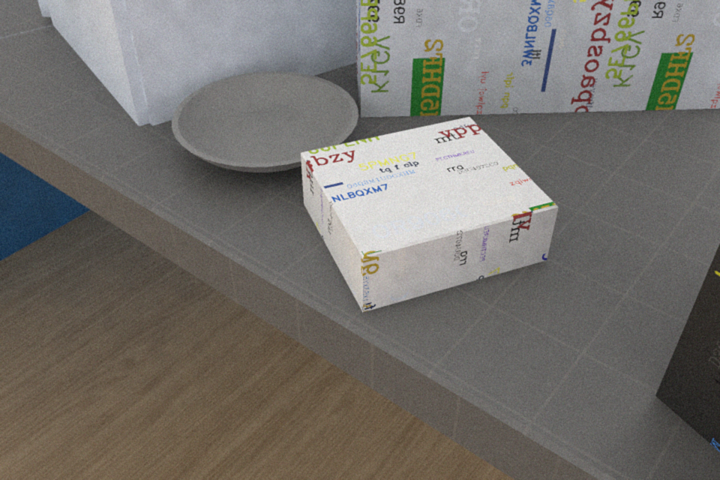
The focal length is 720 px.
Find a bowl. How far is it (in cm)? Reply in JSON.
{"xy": [263, 120], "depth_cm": 37.2}
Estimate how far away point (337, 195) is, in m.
0.281
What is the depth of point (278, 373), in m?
1.027
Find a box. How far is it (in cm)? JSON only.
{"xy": [424, 211], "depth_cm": 27.4}
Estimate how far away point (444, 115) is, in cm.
38.3
